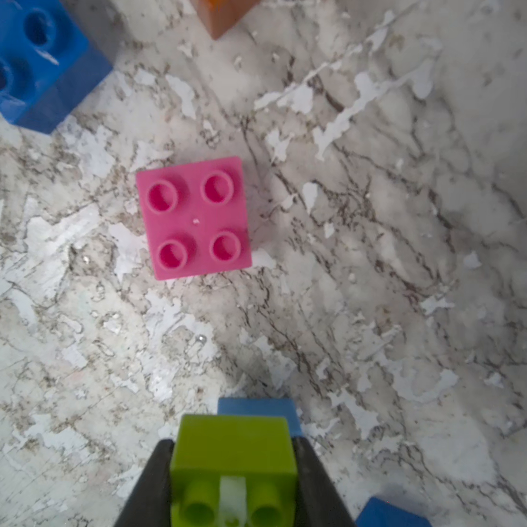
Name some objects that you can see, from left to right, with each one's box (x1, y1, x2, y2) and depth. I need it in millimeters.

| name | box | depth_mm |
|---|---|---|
| pink toy block | [136, 157, 252, 280] | 96 |
| blue toy block | [217, 397, 303, 438] | 128 |

